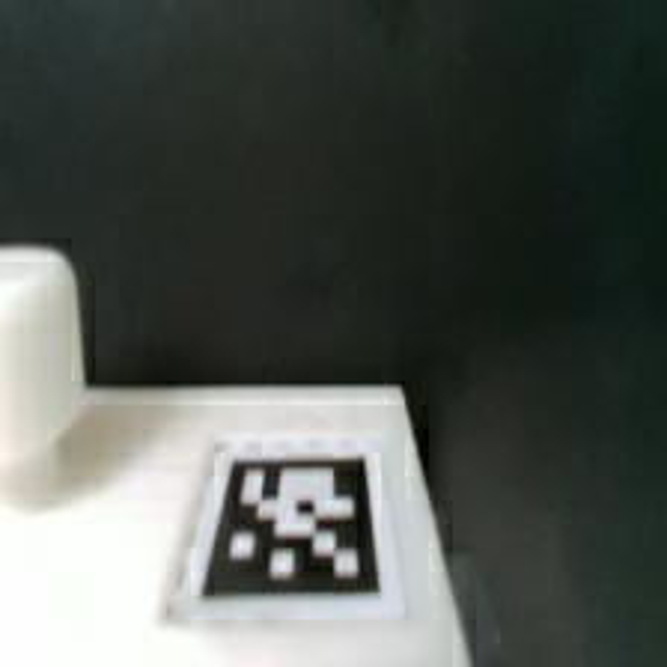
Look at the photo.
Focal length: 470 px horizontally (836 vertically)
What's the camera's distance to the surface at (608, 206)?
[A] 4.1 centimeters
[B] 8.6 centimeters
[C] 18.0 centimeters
[B]
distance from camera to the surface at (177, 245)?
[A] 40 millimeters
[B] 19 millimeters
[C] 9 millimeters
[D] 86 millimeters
[D]
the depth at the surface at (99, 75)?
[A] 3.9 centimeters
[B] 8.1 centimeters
[B]
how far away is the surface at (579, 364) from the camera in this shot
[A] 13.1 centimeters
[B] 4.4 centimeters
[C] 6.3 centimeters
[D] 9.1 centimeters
[D]
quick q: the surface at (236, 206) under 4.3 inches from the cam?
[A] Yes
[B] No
[A]
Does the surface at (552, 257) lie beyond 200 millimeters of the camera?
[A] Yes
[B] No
[B]
